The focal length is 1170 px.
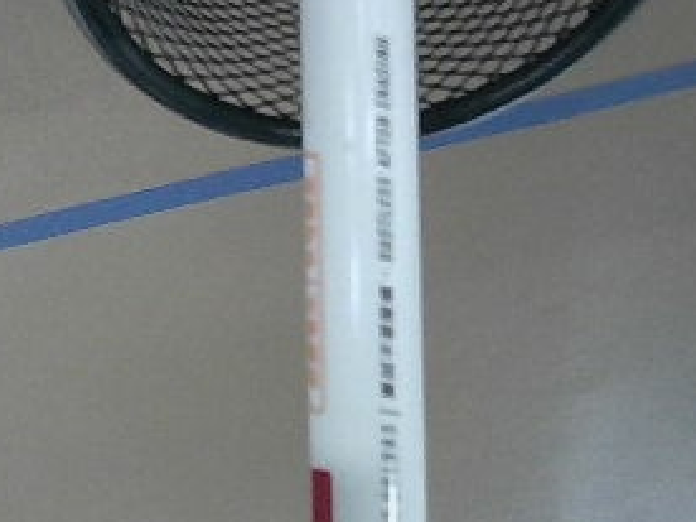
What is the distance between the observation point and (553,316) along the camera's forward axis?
0.43 metres

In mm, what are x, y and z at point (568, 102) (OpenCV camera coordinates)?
(64, -46, 346)

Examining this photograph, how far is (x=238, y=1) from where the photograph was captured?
0.21 meters

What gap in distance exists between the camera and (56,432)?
434mm

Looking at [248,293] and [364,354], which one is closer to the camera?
[364,354]

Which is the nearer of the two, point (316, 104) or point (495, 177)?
point (316, 104)

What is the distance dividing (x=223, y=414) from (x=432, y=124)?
26.3cm

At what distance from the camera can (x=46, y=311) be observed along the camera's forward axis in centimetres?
37.8

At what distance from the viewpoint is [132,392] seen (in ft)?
1.39

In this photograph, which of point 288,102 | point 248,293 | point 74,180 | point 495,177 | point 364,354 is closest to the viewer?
point 364,354

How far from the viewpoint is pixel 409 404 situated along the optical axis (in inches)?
5.60

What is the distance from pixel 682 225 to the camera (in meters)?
0.40

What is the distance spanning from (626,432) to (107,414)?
8.83 inches

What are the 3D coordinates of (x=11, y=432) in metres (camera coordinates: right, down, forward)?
(-0.125, 0.064, 0.429)

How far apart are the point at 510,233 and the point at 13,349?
171 millimetres

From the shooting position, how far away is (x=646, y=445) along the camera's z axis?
1.710 feet

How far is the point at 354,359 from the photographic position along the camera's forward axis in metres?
0.14

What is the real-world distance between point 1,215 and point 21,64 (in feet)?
0.19

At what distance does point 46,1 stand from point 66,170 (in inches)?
2.35

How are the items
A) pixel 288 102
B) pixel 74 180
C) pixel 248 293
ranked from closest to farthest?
pixel 288 102 < pixel 74 180 < pixel 248 293

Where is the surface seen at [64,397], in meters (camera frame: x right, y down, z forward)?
(-0.102, 0.049, 0.416)

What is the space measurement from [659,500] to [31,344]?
32.2 cm
